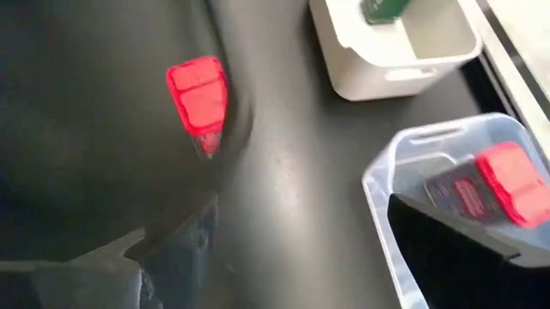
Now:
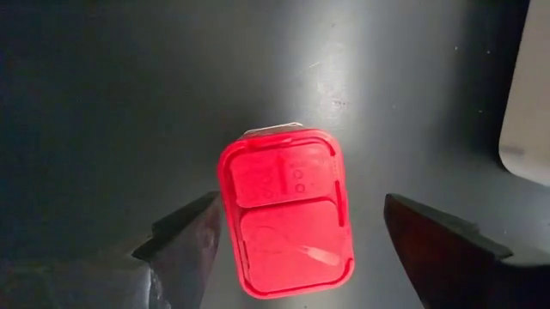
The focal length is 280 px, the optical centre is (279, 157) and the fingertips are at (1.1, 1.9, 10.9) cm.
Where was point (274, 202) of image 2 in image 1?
[195, 85]
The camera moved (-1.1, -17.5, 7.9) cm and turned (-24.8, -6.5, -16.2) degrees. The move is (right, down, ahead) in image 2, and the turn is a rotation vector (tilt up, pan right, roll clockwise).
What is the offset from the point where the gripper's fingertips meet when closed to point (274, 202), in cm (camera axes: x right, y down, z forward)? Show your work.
Match in image 1: (195, 85)
Lens distortion: small
With the camera's turn undone = (195, 85) rotated by (24.8, 6.5, 16.2) degrees = (260, -89)
Shift in y = -89 − 202 = -291 px
Pixels from centre = -89 − 157 = -246 px
Depth = (focal length × move down − pixels from centre × move ahead) ÷ shift = (280 × (-17.5) − (-246) × 7.9) ÷ (-291) = (-4900 − (-1943.4)) ÷ (-291) = -2956.6 ÷ (-291) = 10.2 cm
Right of the camera = (x − centre x) × depth ÷ focal length = (274 − 279) × 10.2 ÷ 280 = -0.2 cm
Down from the camera = (y − centre y) × depth ÷ focal length = (202 − 157) × 10.2 ÷ 280 = 1.6 cm
From the fingertips = (right, down, depth) − fingertips = (-0.2, 1.6, 10.2) − (1.1, 1.9, 10.9) = (-1.3, -0.3, -0.7) cm
Between the fingers? yes
